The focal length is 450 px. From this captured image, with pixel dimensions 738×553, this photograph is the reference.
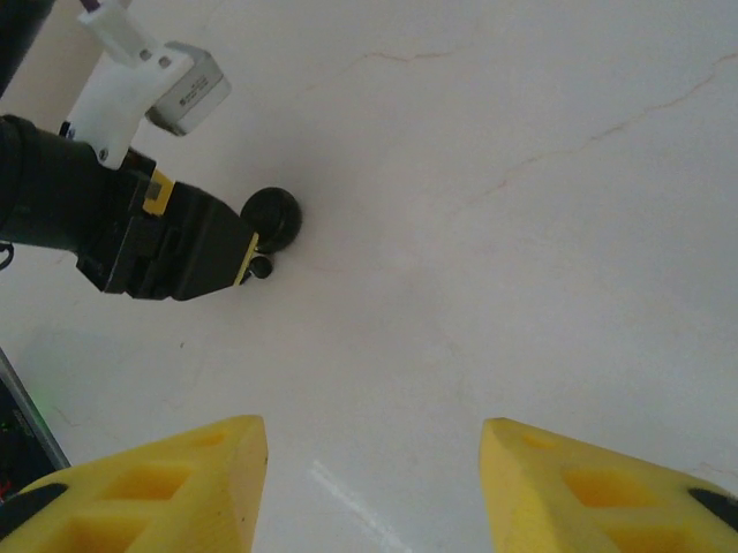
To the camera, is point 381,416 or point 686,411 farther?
point 381,416

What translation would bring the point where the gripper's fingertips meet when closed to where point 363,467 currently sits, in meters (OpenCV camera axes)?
(-0.003, 0.075, 0.163)

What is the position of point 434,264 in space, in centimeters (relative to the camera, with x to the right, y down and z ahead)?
(4.0, -0.7, 26.8)

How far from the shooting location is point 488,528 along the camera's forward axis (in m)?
0.219

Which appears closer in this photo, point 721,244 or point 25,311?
point 721,244

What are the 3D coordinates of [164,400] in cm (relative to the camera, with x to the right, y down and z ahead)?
(-15.7, 9.6, 34.8)

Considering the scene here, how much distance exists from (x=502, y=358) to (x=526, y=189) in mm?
95

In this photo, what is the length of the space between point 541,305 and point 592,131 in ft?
0.326

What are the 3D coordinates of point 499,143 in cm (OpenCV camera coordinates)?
(7.9, -7.9, 26.8)

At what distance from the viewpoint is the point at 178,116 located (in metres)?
0.229

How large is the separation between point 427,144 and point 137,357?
11.39 inches

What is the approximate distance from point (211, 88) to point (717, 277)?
25.9 centimetres

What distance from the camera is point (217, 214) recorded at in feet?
0.804

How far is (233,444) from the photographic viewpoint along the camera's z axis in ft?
0.250

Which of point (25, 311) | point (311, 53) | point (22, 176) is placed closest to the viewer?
point (22, 176)

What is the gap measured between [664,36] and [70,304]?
1.710 feet

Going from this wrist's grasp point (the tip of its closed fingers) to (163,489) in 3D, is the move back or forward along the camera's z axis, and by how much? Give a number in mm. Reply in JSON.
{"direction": "back", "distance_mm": 22}

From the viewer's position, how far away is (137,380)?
0.369 m

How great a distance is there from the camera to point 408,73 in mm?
314

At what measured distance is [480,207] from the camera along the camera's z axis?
0.263 meters

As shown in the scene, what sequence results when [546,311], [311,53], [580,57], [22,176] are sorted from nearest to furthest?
[22,176] → [546,311] → [580,57] → [311,53]

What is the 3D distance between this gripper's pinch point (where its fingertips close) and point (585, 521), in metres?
0.046

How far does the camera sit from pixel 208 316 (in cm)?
34.8

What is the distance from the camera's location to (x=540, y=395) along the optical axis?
0.731ft

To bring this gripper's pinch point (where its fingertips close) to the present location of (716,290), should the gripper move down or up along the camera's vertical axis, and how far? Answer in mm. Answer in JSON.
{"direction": "up", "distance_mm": 27}

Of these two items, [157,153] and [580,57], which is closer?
[580,57]

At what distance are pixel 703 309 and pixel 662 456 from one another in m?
0.067
